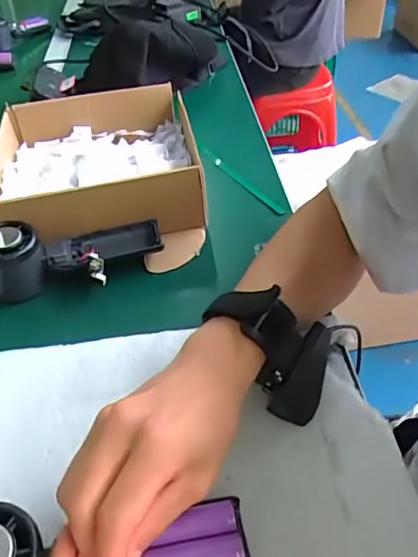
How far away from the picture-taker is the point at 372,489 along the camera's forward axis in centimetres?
32.3

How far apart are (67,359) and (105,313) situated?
70 millimetres

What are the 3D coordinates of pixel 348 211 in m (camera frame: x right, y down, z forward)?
(0.106, -0.051, 0.390)

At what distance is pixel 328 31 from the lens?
136.2 cm

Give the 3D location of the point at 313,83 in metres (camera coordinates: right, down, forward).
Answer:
(0.305, -0.569, 1.487)

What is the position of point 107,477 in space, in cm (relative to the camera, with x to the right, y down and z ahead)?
(-4.8, 9.4, 24.8)

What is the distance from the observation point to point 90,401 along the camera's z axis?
1.227ft

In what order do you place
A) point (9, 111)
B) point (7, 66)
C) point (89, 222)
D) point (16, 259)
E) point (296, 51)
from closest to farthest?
1. point (16, 259)
2. point (89, 222)
3. point (9, 111)
4. point (7, 66)
5. point (296, 51)

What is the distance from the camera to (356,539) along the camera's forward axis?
0.303 m

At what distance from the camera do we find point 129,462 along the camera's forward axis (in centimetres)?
24.7

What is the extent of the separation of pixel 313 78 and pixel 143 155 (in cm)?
109.7

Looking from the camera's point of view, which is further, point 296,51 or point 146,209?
point 296,51

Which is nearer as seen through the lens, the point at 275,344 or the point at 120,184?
the point at 275,344

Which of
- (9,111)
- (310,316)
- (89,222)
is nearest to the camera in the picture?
(310,316)

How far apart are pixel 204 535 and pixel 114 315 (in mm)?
221

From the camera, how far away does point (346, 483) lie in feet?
1.076

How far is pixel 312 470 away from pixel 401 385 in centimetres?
101.4

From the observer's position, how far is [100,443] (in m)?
0.259

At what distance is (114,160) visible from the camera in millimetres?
541

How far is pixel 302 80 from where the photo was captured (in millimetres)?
1453

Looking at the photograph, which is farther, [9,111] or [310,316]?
[9,111]

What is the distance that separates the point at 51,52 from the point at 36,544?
990 millimetres

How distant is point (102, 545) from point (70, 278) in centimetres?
27.1
